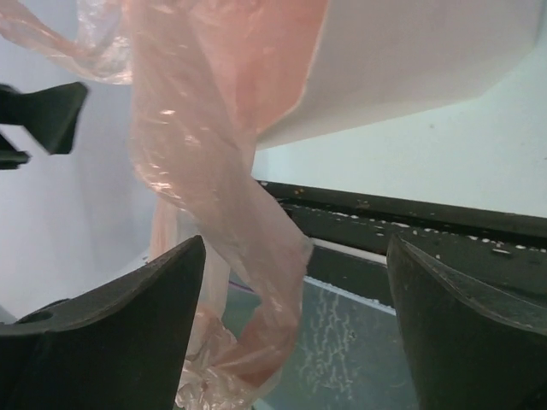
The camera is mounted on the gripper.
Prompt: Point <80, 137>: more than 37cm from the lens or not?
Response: yep

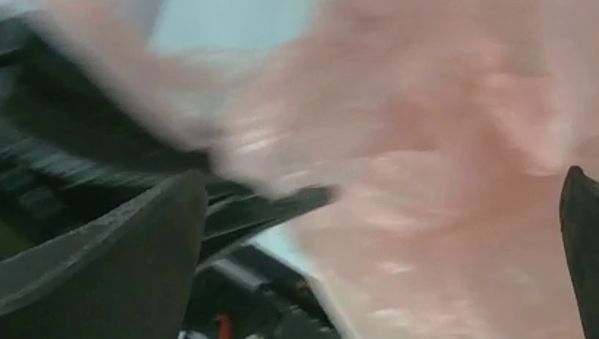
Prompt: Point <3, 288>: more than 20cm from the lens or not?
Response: nope

